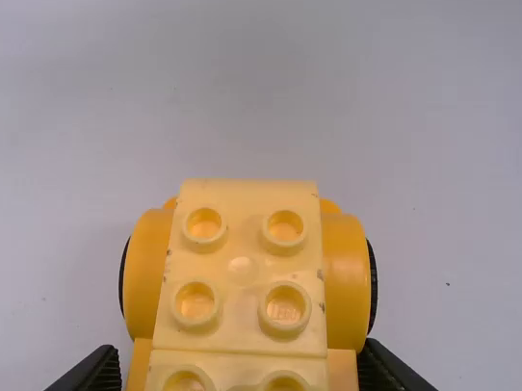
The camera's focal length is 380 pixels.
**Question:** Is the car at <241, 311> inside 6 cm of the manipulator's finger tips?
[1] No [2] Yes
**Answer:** [2]

